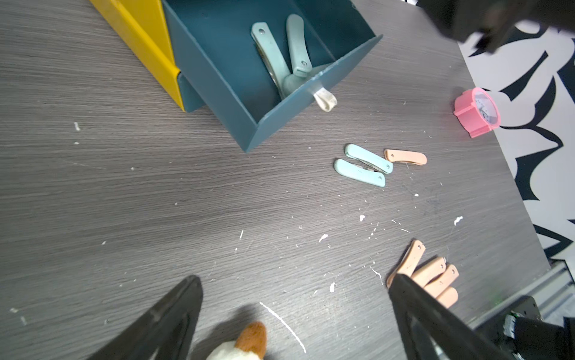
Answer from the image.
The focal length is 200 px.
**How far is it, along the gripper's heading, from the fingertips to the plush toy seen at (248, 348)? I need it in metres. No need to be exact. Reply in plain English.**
To be level with the plush toy seen at (248, 348), the gripper must still advance 0.04 metres.

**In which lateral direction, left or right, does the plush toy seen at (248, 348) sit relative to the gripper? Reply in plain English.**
Relative to the end effector, the plush toy seen at (248, 348) falls on the left.

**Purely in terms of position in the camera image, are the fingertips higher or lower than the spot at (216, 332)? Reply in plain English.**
The fingertips are higher in the camera image.

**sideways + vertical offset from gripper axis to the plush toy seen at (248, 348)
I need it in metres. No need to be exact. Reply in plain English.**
The in-plane displacement from the gripper axis to the plush toy seen at (248, 348) amounts to 0.04 metres left and 0.13 metres down.

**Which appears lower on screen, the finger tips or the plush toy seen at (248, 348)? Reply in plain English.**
In the image, the plush toy seen at (248, 348) appears lower than the finger tips.

